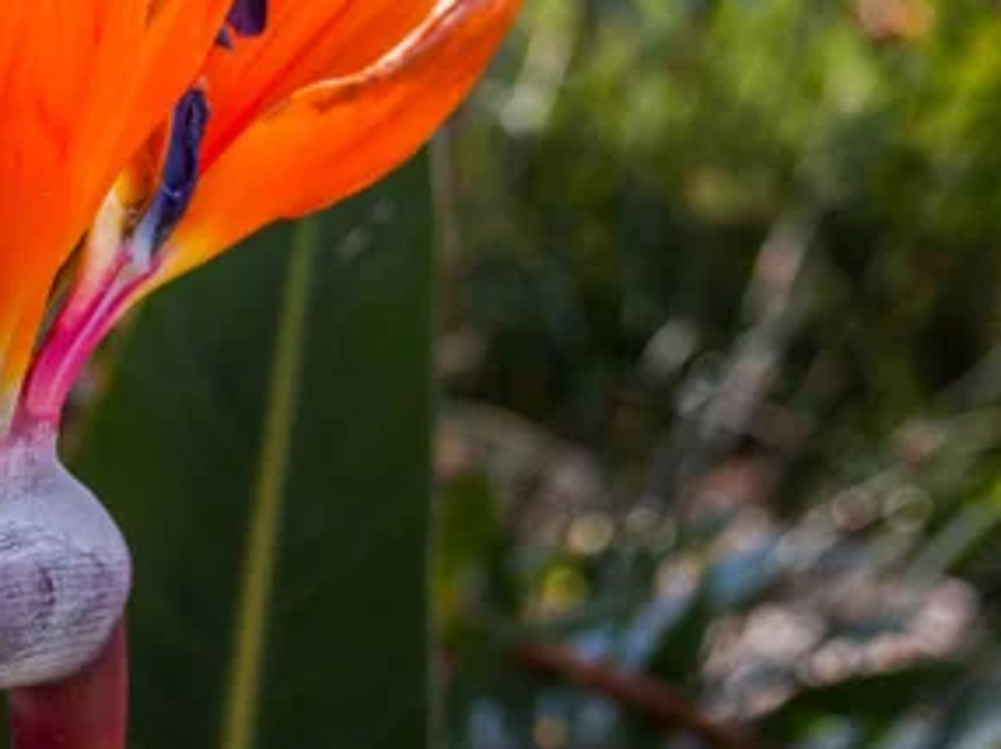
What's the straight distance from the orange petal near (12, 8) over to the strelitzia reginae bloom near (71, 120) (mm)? Roughly 17mm
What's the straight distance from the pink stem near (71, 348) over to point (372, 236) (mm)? Roughly 128mm
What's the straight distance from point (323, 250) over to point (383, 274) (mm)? Roughly 15mm
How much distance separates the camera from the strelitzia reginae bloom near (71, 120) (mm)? Roughly 347mm
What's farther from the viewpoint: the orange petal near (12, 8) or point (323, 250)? Point (323, 250)
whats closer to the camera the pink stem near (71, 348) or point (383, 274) The pink stem near (71, 348)
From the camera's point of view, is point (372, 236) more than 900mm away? No
